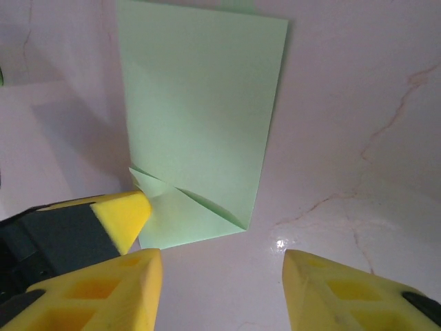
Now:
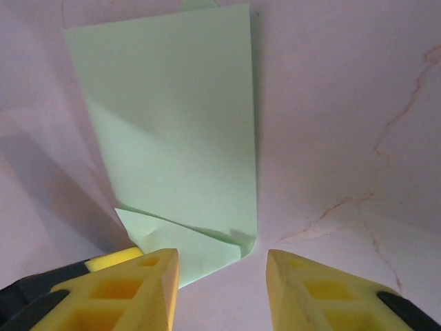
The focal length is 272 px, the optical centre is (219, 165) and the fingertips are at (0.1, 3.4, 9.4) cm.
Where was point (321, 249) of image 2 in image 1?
[309, 236]
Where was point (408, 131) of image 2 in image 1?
[390, 142]
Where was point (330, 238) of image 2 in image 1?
[317, 227]
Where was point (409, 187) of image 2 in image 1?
[387, 190]
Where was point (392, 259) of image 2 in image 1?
[368, 251]
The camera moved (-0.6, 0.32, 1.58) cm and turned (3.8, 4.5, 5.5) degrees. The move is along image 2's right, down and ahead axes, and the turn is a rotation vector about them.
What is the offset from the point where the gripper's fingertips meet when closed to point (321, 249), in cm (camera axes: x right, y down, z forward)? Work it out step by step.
In image 1: (309, 236)
Lens distortion: small
With the camera's turn undone = (309, 236) rotated by (-3.8, -4.5, -5.5) degrees = (294, 246)
Disparity in x = 294 - 321 = -27 px
Pixels from centre = 294 - 219 = 75 px
Depth = (focal length · move right - pixels from centre · move ahead) / disparity = (272 · (-0.6) - 75 · 1.58) / (-27) = (-163.2 - 118.5) / (-27) = -281.7 / (-27) = 10.4 cm
Right of the camera = (x - centre x) · depth / focal length = (321 - 219) · 10.4 / 272 = 3.9 cm
Down from the camera = (y - centre y) · depth / focal length = (249 - 165) · 10.4 / 272 = 3.2 cm
Offset = (right, down, depth) - fingertips = (3.9, 3.2, 10.4) - (0.1, 3.4, 9.4) = (3.8, -0.2, 1.0) cm
If I closed now, would that point be between the fingertips? maybe
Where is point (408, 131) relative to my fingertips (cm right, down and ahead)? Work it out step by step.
In image 1: (390, 142)
Lens distortion: small
With the camera's turn undone = (390, 142) rotated by (-3.8, -4.5, -5.5) degrees = (359, 146)
Disparity in x = 359 - 408 = -49 px
Pixels from centre = 359 - 219 = 140 px
Depth = (focal length · move right - pixels from centre · move ahead) / disparity = (272 · (-0.6) - 140 · 1.58) / (-49) = (-163.2 - 221.2) / (-49) = -384.4 / (-49) = 7.8 cm
Right of the camera = (x - centre x) · depth / focal length = (408 - 219) · 7.8 / 272 = 5.4 cm
Down from the camera = (y - centre y) · depth / focal length = (131 - 165) · 7.8 / 272 = -1.0 cm
Offset = (right, down, depth) - fingertips = (5.4, -1.0, 7.8) - (0.1, 3.4, 9.4) = (5.3, -4.4, -1.6) cm
If I closed now, would that point be between the fingertips? no
